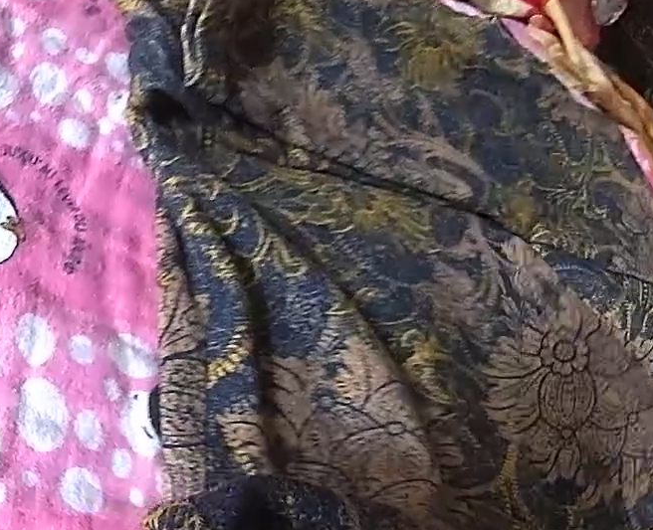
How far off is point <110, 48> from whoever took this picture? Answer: 259 mm
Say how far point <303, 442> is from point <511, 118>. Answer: 302 mm
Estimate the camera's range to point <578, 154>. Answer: 456 mm
